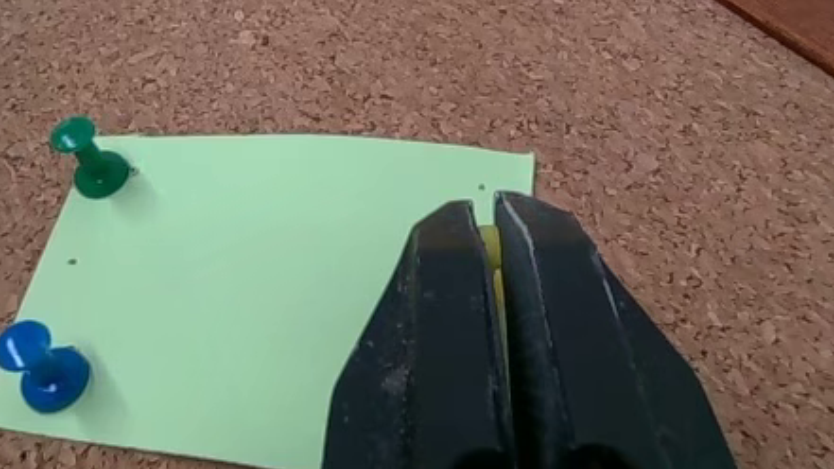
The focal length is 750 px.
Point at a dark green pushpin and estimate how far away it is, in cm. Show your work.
Position in the image: (93, 163)
Edges: (57, 124), (116, 192)
Size in the image = √((116 - 57)² + (192 - 124)²) = 90 px
True size ≈ 1.5 cm
Distance from the camera = focal length · true size / size in the image = 750 · 1.5 / 90 = 12.5 cm
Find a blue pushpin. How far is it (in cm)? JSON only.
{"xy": [44, 367], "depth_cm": 9.9}
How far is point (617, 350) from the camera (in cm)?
6.6
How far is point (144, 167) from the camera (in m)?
0.125
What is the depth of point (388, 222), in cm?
11.7
